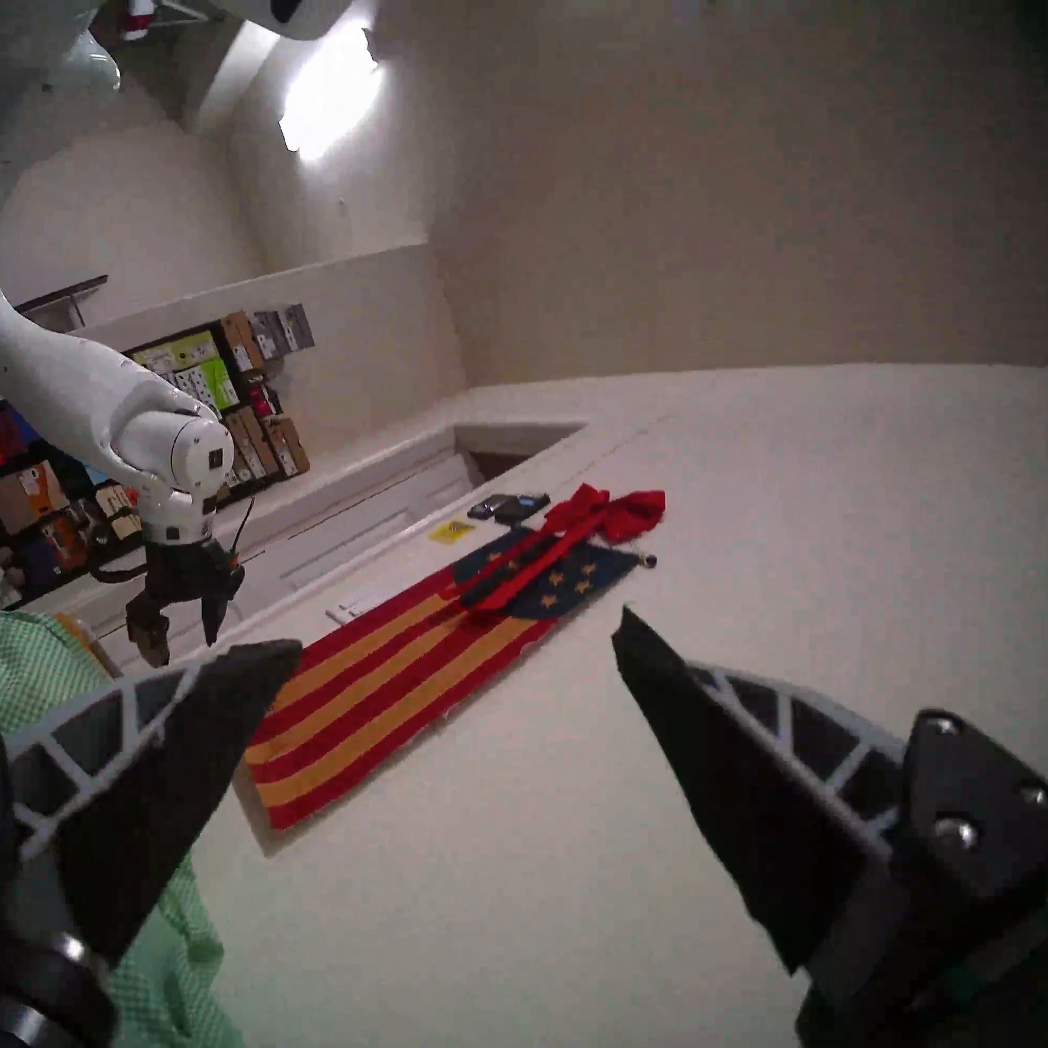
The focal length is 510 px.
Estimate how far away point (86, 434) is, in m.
0.470
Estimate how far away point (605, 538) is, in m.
1.006
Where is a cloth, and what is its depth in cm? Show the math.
Pixel: (380, 678)
Edges: (253, 778), (554, 541)
Span in the image = sqrt((554 - 253)^2 + (778 - 541)^2) = 383 px
Physical span ≈ 65.9 cm
Depth = focal length * physical span / span in the image = 510 * 65.9 / 383 = 87.8 cm
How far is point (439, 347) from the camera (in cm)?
279.0
